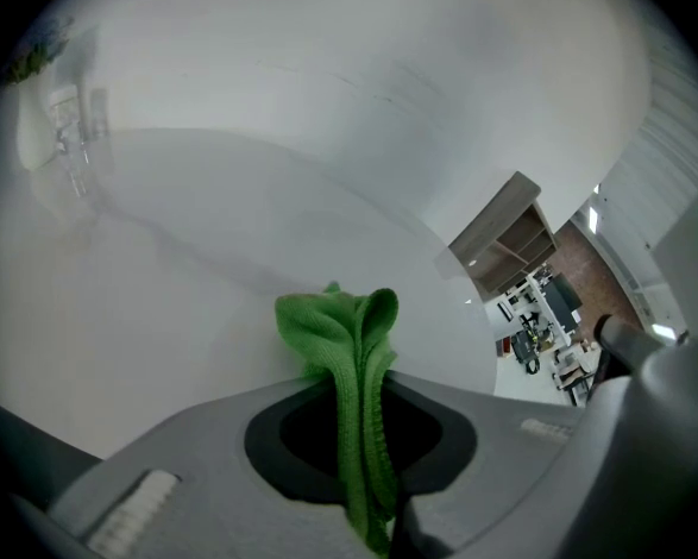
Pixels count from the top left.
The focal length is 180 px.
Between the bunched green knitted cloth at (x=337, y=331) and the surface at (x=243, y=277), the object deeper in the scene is the surface at (x=243, y=277).
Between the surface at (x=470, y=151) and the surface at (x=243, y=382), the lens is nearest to the surface at (x=243, y=382).
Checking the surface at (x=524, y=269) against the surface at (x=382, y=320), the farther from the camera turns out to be the surface at (x=524, y=269).
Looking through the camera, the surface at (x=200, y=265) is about 124 mm away.
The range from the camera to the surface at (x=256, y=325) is 121 mm.
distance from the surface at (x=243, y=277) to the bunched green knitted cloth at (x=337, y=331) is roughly 92 mm
